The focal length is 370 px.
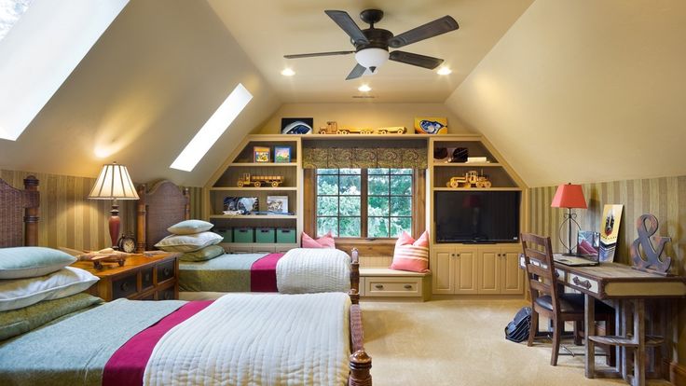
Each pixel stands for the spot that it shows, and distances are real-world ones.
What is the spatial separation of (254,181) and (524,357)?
3.73 meters

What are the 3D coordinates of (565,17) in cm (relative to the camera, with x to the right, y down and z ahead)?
(139, -110, 233)

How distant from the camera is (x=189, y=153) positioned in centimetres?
450

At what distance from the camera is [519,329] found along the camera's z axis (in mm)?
3506

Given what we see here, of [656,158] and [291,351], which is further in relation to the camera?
[656,158]

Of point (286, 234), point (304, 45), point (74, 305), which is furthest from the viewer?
point (286, 234)

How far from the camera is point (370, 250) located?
525cm

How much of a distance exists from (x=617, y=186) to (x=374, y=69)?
2.39 metres

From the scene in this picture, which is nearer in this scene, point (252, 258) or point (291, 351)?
point (291, 351)

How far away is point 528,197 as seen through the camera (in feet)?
16.0

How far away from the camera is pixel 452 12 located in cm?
263

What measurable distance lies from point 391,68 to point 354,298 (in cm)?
233

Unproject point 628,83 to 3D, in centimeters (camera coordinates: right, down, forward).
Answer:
(179, -69, 234)

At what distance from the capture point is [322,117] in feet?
17.1

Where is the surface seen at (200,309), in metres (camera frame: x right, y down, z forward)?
(-0.79, 0.65, 2.08)

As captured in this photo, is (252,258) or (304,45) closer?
(304,45)

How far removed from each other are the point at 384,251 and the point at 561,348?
2.42 m

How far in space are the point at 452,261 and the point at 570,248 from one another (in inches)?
57.4

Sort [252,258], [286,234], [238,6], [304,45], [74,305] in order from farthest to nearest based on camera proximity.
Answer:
[286,234], [252,258], [304,45], [238,6], [74,305]

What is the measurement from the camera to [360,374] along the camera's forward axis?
1.34 m

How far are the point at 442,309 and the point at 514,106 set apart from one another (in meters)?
2.44

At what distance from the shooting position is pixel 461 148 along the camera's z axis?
4.99 metres

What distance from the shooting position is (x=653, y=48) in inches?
80.0
